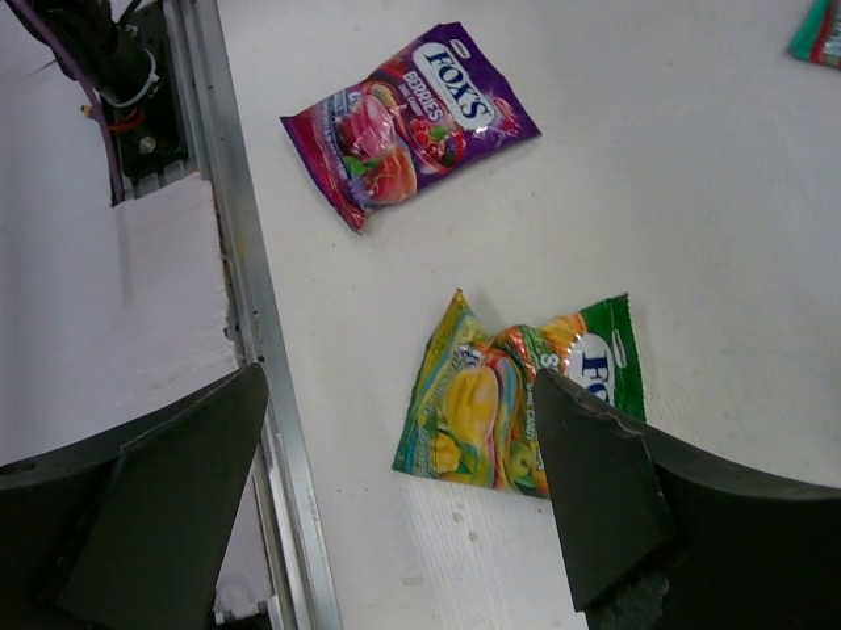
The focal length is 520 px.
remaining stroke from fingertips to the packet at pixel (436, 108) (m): 0.291
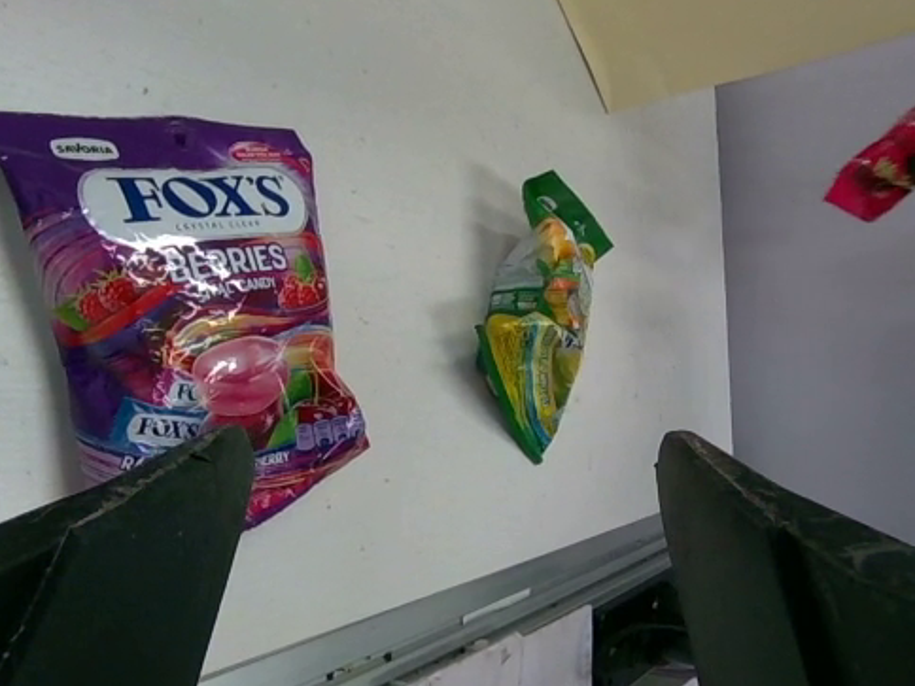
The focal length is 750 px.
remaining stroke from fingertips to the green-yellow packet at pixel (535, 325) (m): 0.205
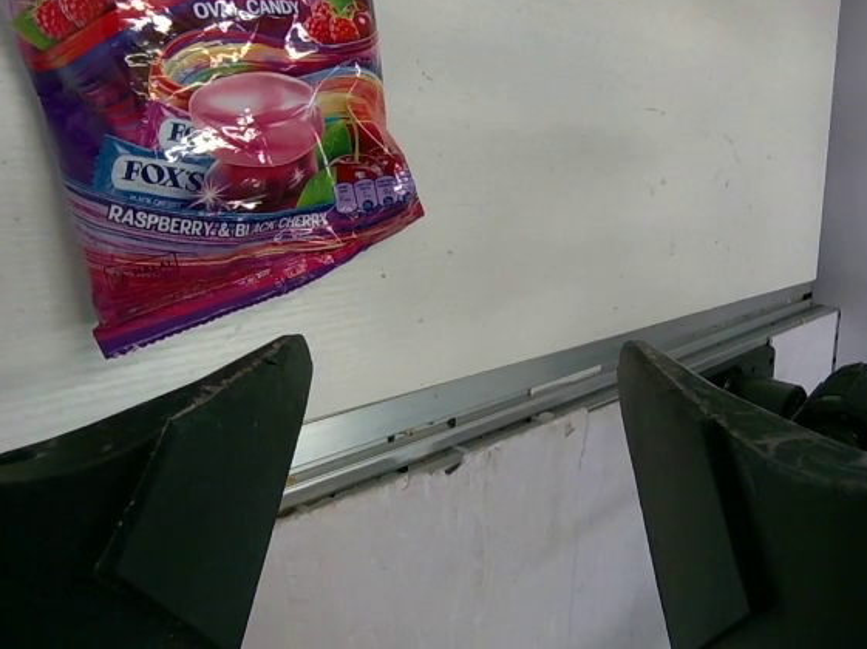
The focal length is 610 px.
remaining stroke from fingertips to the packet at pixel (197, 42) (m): 0.096
